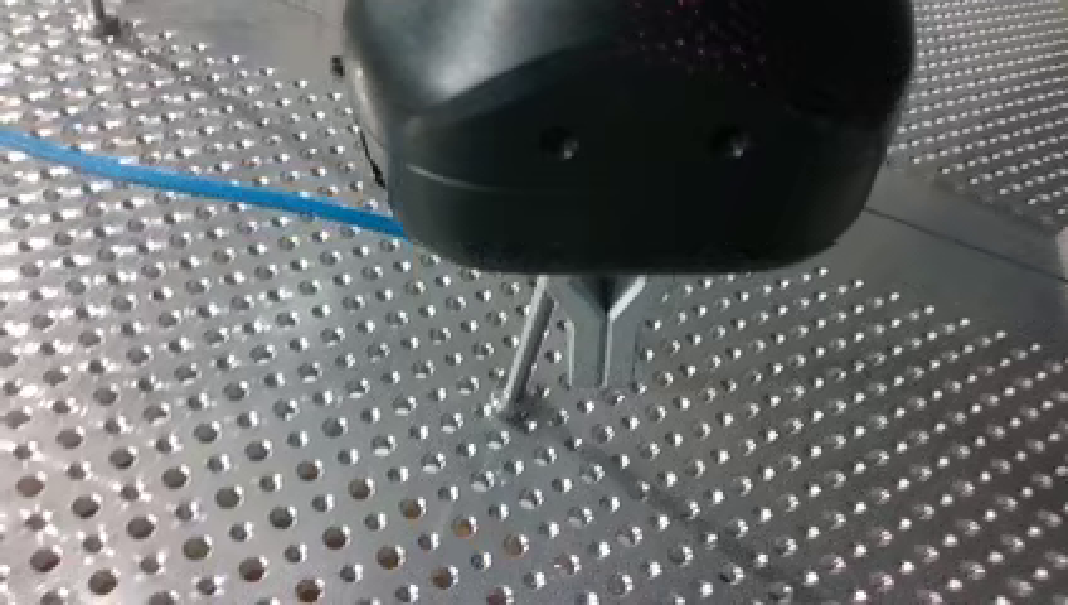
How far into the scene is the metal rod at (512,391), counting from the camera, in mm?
It's roughly 307 mm from the lens.

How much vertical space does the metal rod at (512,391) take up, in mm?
It's 70 mm tall.

